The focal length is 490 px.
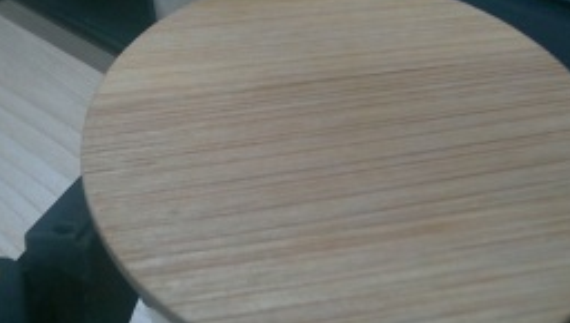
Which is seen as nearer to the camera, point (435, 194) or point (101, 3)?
point (435, 194)

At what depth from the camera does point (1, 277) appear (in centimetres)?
6.9

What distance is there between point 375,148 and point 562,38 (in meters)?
0.239

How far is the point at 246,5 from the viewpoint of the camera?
0.094 metres

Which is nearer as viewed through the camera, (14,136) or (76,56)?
(14,136)

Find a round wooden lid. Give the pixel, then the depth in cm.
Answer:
(350, 174), 7.0 cm

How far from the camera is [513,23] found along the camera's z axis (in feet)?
0.876

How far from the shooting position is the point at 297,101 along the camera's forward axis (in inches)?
3.11

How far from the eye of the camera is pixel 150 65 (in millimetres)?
84

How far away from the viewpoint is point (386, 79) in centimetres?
8.3

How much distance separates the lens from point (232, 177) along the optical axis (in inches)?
2.74

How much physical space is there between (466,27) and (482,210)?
0.041m

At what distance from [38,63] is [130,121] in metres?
0.198

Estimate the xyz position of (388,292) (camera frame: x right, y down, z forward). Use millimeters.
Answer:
(12, 16, 60)

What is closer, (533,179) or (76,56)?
(533,179)

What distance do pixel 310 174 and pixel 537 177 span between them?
3.3 cm

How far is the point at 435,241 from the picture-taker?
64 millimetres

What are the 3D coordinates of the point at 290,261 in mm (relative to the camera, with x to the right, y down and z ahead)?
(1, 13, 62)
